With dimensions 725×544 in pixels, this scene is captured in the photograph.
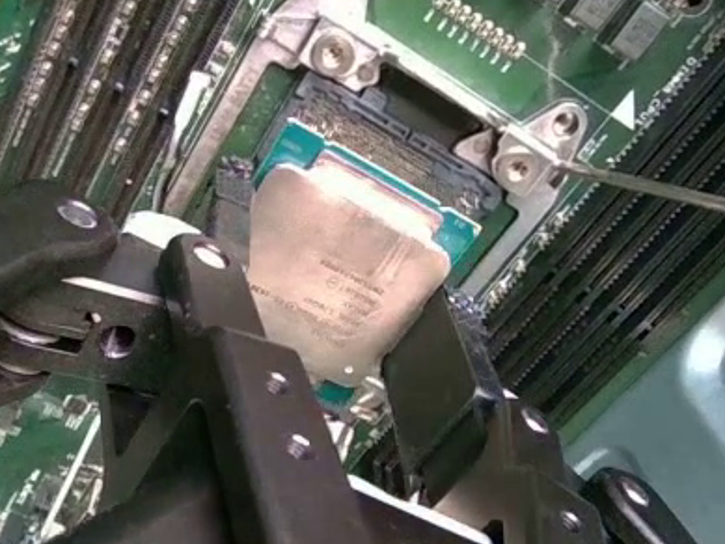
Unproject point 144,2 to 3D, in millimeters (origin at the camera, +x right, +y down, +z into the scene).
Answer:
(-43, -53, 144)

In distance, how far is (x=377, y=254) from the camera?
14.5cm

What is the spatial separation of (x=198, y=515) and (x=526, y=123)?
0.121m

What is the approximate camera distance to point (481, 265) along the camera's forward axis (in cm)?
17.9

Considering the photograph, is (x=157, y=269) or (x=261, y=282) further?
(x=261, y=282)

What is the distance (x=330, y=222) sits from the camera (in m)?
0.141

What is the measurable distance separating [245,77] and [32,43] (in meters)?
0.043

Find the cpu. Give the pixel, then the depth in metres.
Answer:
(345, 278), 0.147 metres

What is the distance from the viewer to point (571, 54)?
160mm

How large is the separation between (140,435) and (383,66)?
0.093 m

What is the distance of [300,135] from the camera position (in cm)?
13.8

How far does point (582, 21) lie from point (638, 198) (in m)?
0.045

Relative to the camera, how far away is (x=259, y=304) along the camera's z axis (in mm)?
147

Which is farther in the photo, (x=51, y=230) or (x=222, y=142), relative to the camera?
(x=222, y=142)

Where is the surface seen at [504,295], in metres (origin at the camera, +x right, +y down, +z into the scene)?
(0.034, 0.006, 0.185)

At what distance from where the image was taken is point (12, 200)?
9.3cm

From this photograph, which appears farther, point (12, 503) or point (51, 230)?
point (12, 503)

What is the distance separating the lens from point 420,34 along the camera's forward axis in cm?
15.4

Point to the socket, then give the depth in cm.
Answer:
(336, 56), 15.0 cm
